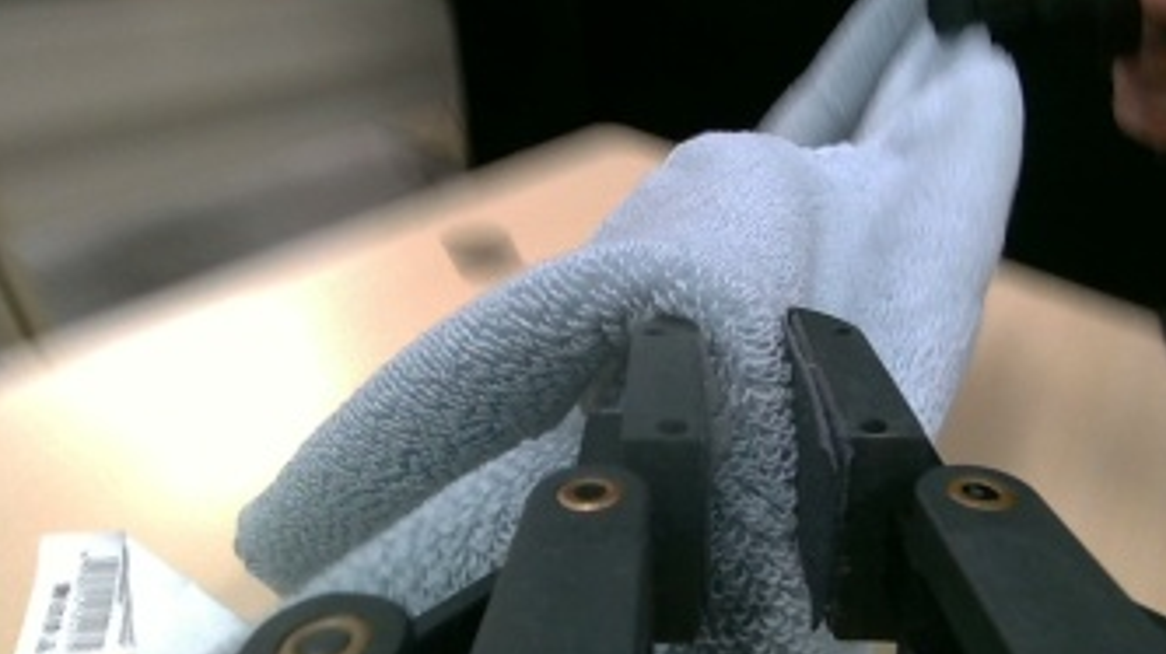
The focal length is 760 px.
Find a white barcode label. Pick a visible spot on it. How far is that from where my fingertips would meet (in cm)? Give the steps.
Where the fingertips would meet: pixel (733, 376), depth ≈ 11.4 cm
White barcode label: pixel (78, 613), depth ≈ 30.3 cm
Ahead = object depth - fingertip depth = 30.3 - 11.4 = 18.9 cm
Right of the fingertips ≈ -24.7 cm
Down from the fingertips ≈ 10.8 cm
Total distance = sqrt(ahead^2 + right^2 + down^2) = sqrt(18.9^2 + (-24.7)^2 + 10.8^2) = 32.9 cm
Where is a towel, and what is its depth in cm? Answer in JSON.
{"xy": [831, 211], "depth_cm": 19.2}
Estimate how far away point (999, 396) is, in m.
0.472
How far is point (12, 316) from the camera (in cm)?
126.2
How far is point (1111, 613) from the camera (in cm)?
5.6
